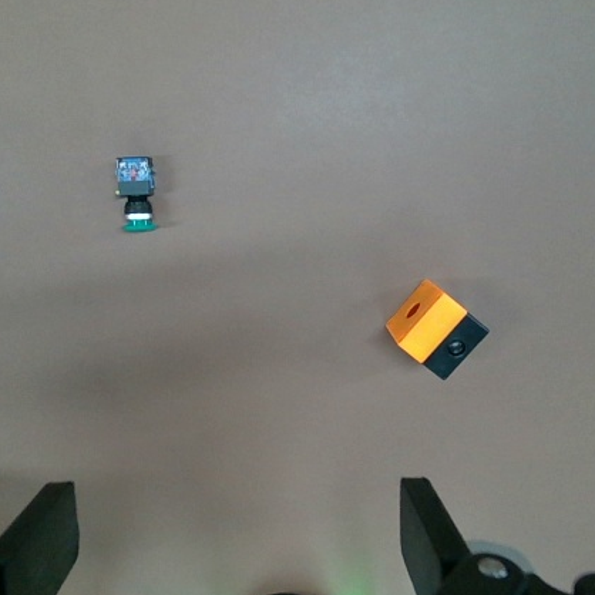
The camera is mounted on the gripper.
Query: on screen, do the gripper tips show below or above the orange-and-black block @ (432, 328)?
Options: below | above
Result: below
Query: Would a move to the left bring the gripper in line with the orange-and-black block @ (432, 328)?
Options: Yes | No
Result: No
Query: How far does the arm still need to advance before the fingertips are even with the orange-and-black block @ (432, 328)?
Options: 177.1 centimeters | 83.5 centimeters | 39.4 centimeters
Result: 39.4 centimeters
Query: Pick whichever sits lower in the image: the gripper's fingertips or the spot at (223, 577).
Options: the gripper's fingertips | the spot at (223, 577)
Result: the spot at (223, 577)
